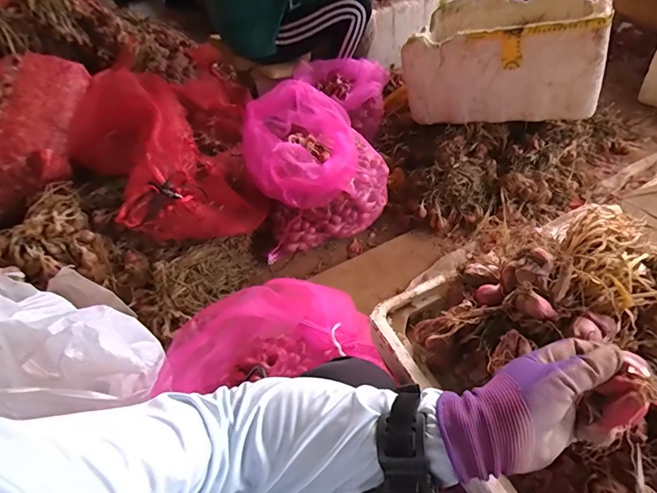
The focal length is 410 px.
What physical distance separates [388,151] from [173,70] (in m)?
0.718

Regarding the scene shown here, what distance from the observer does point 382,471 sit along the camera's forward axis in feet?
0.984

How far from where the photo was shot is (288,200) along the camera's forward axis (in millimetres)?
1030

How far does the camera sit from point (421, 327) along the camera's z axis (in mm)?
452

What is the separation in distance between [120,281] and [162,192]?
0.231m

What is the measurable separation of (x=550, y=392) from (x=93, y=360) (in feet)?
1.999

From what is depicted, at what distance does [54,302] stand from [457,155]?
3.482 ft

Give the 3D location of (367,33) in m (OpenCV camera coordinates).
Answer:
(0.158, -0.842, 1.599)

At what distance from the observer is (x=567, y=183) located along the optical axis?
1.144m

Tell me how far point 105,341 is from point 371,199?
681 millimetres

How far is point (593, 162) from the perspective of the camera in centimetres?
125.4

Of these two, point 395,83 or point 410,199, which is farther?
point 395,83

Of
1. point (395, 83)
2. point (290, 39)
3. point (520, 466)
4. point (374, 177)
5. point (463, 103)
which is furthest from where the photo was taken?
point (395, 83)

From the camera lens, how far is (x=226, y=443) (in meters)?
0.319

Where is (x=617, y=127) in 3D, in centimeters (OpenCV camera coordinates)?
(99.8, -41.2, 130.5)

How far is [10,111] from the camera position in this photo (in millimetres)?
1147

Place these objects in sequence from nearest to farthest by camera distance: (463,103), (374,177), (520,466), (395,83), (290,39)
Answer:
(520,466) < (374,177) < (463,103) < (290,39) < (395,83)

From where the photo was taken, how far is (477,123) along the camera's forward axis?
1.283m

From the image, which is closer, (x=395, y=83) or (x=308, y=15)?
(x=308, y=15)

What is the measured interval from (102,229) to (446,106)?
1.055 m

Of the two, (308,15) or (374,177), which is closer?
(374,177)

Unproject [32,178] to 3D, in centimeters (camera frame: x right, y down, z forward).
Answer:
(-71.6, -16.6, 108.3)

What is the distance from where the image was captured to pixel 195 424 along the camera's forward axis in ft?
1.026
